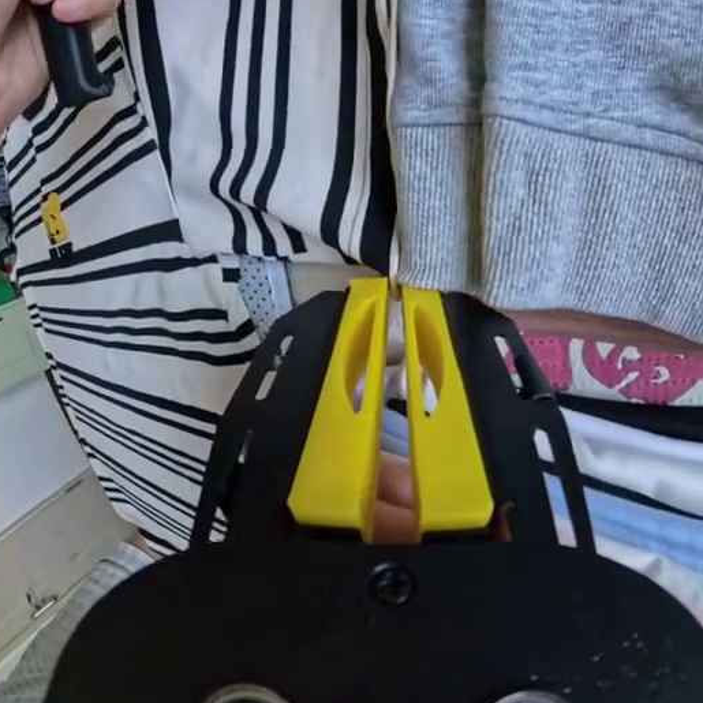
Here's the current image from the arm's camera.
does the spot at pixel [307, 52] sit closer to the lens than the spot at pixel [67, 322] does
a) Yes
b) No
a
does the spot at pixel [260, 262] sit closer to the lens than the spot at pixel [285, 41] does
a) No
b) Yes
a
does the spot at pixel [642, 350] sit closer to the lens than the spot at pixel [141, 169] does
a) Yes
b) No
a
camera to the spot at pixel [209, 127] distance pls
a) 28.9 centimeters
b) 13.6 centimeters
a
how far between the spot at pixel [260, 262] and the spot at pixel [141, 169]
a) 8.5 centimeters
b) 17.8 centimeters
b
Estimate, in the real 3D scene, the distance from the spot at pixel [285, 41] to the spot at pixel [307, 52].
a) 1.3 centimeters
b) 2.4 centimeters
b
